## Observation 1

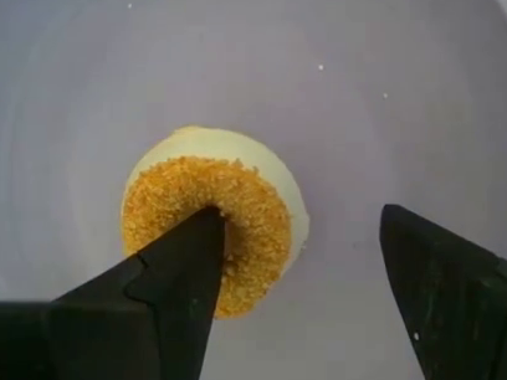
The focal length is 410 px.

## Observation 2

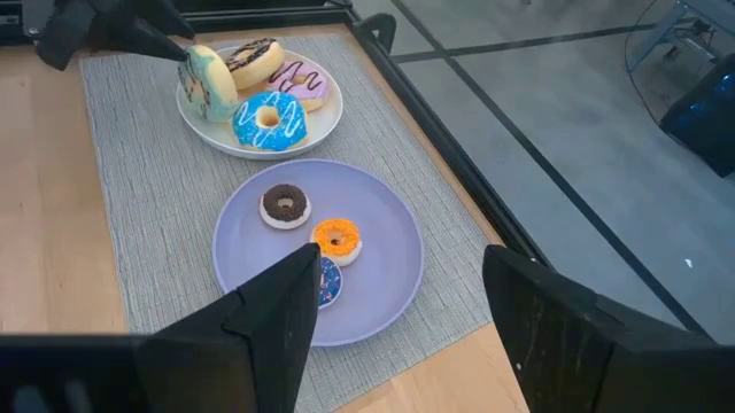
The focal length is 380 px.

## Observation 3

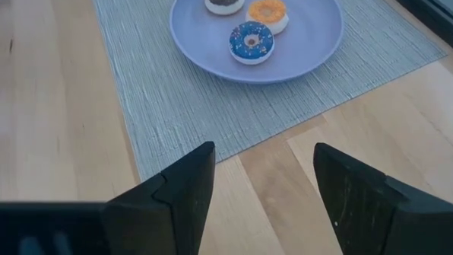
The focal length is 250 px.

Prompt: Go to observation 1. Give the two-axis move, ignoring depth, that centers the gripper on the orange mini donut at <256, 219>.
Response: 0.013 m to the left and 0.008 m up

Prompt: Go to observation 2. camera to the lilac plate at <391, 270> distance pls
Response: 0.374 m

